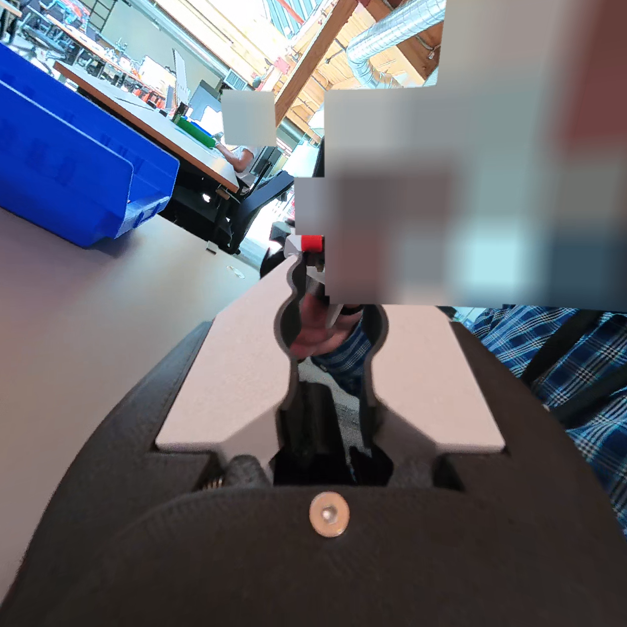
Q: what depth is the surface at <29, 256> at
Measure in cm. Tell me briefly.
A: The distance between the lens and the surface at <29, 256> is 27.8cm.
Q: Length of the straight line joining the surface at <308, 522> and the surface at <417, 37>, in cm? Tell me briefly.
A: From the surface at <308, 522> to the surface at <417, 37> it is 484.0cm.
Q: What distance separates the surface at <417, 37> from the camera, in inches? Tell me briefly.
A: The camera sees the surface at <417, 37> at a depth of 135.5in.
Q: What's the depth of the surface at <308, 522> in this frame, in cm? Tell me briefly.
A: The surface at <308, 522> has a depth from the camera of 5.1cm.
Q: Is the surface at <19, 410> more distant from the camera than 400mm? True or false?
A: False.
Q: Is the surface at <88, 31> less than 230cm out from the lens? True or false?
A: False.
